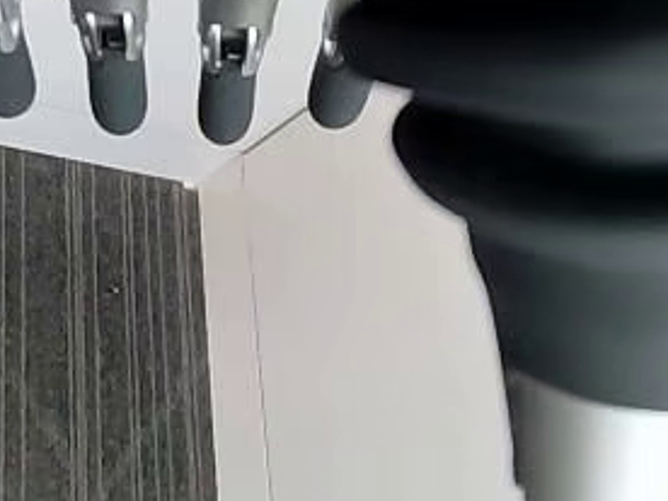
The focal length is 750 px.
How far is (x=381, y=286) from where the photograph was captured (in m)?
0.618

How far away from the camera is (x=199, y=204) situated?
2.776 ft

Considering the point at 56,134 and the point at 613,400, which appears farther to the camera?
the point at 56,134

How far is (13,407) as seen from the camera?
2.087 feet

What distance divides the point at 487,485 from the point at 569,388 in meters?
0.482

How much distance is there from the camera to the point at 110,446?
26.99 inches

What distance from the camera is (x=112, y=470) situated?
2.231ft

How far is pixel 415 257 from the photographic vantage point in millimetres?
592

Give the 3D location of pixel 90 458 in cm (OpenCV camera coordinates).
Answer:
(-22.9, 19.4, 66.9)

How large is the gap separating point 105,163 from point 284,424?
331mm

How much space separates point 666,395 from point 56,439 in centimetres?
67.8

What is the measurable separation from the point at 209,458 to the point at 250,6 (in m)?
0.668

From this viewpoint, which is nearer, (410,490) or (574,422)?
(574,422)

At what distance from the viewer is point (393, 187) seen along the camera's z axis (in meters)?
0.623

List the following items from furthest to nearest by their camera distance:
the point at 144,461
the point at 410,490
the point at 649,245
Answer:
the point at 144,461
the point at 410,490
the point at 649,245

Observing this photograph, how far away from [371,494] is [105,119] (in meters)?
0.482

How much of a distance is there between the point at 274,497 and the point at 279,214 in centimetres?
27.6

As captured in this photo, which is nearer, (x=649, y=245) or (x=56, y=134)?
(x=649, y=245)

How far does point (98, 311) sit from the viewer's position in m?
0.718

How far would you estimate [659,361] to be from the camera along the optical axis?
0.057 m

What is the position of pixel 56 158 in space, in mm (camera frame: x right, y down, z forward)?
(-283, -95, 738)

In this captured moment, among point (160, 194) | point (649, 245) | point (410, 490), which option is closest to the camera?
point (649, 245)

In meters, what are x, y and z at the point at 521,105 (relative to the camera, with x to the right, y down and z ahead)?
(0.012, -0.010, 0.053)
